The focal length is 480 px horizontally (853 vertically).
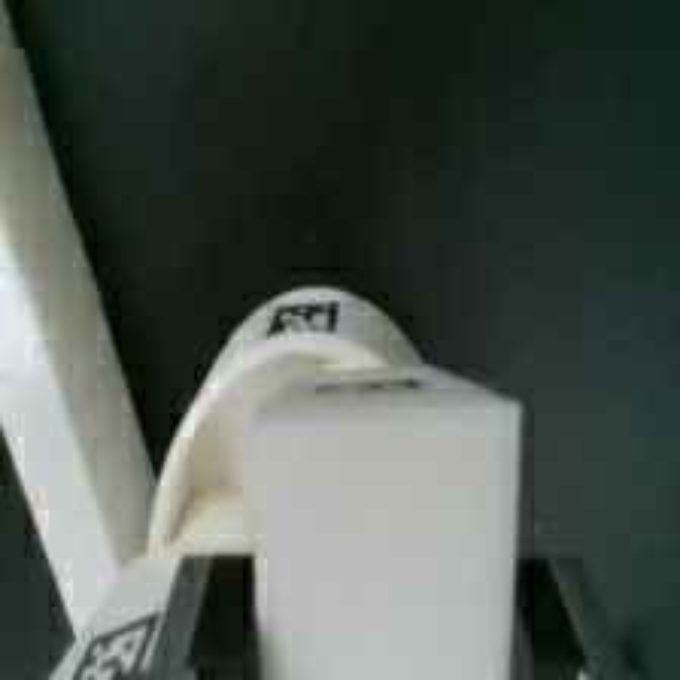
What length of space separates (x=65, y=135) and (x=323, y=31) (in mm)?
86

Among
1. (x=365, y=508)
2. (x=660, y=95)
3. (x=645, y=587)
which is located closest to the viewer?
(x=365, y=508)

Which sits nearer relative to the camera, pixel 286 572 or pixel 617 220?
pixel 286 572

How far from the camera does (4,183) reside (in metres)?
0.13

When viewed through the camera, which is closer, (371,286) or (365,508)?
(365,508)

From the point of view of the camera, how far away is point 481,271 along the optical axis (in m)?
0.15

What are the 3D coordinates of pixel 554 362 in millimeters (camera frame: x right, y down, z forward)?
(69, 5, 159)

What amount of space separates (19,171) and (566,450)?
0.18 m

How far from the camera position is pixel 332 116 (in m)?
0.15

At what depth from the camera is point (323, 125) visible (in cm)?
15.1

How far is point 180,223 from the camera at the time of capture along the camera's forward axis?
0.16 metres

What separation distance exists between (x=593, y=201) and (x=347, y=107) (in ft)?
0.26

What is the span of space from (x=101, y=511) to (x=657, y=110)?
180 millimetres

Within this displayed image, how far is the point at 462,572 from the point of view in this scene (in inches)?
2.84

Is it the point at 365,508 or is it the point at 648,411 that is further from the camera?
the point at 648,411

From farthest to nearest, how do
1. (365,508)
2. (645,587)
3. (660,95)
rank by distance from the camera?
(645,587)
(660,95)
(365,508)

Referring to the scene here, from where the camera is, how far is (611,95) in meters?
0.14

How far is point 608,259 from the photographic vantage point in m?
0.15

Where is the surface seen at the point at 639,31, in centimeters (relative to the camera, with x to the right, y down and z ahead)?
(8.7, -5.0, 14.2)

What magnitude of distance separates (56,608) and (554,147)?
0.659 ft

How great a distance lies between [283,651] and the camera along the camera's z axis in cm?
7.3

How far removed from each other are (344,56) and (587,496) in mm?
116

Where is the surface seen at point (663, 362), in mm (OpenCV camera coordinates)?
(104, 5, 156)
